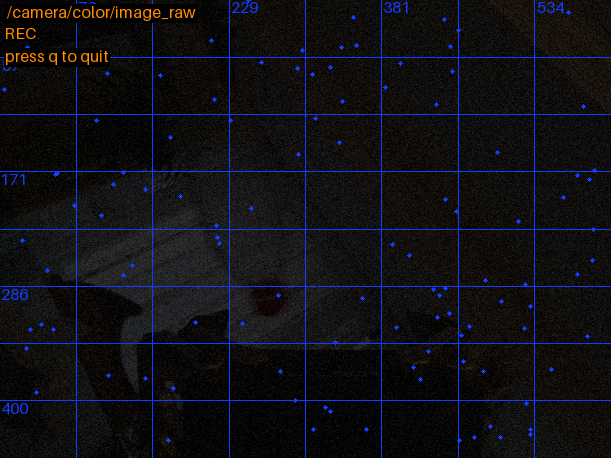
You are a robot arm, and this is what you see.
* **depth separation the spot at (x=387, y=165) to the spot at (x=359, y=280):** 2 feet
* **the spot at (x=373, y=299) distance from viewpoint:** 8 feet
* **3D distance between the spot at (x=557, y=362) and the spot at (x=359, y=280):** 4 feet
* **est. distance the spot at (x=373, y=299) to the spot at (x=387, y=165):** 3 feet
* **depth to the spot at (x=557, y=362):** 5 feet
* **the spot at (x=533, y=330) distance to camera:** 5 feet
